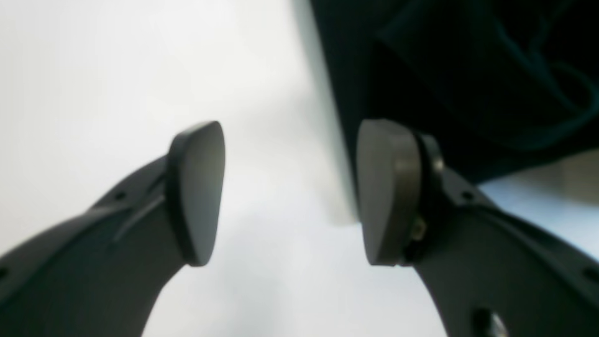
From where this photo was taken, how far away is the point at (89, 20)? In inches, please.
8.2 inches
please estimate depth for the point at (322, 210)
In inches, please.
6.9 inches
Is distance camera to the point at (207, 308) smaller than 15 inches?
yep
Depth estimate for the point at (406, 318), please. In inches, please.
6.3 inches
What distance is the point at (417, 33) from the camera at? In inches, please.
7.0 inches
